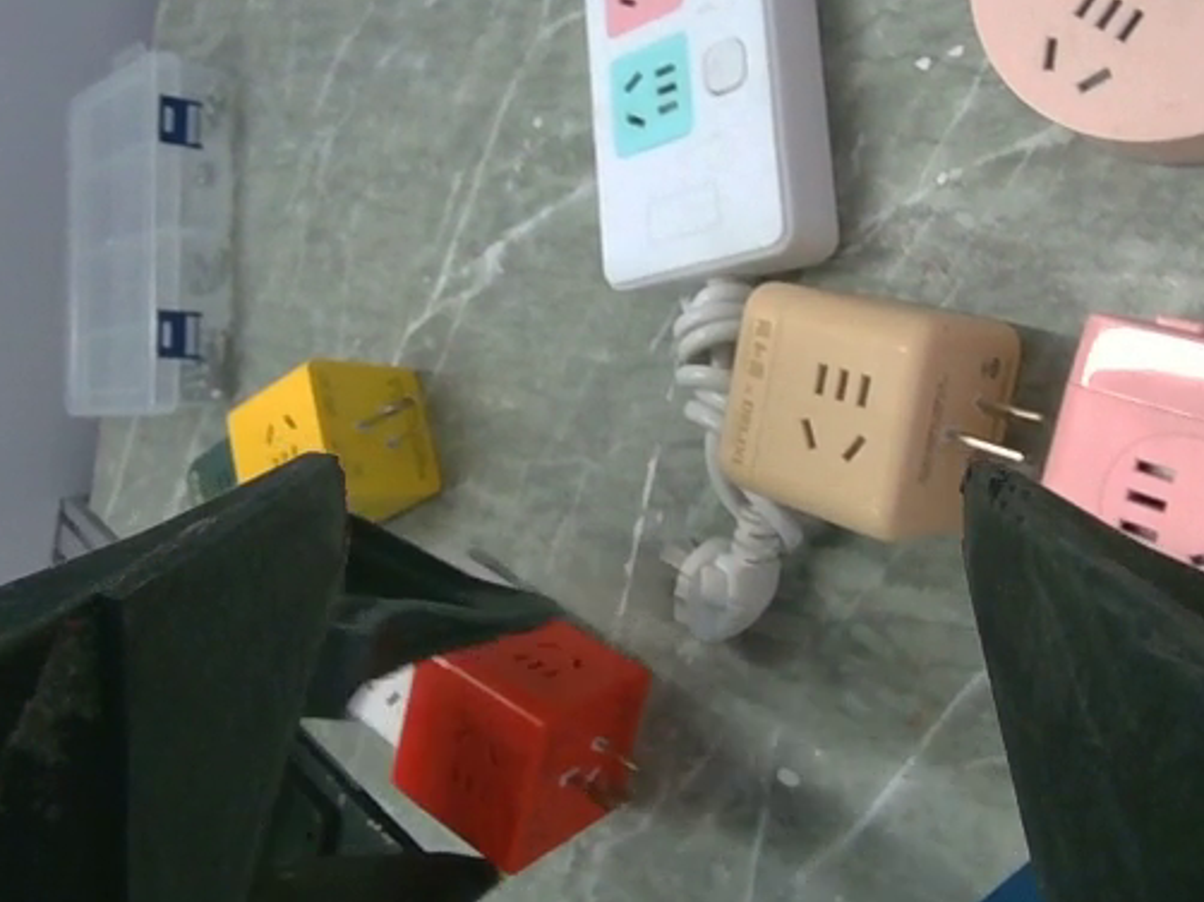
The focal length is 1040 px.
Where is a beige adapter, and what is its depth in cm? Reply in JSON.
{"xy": [871, 377], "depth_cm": 25.2}
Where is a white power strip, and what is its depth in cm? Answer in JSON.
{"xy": [703, 27], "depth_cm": 32.6}
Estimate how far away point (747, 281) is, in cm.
34.1
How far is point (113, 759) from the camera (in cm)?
9.0
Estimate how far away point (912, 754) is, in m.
0.30
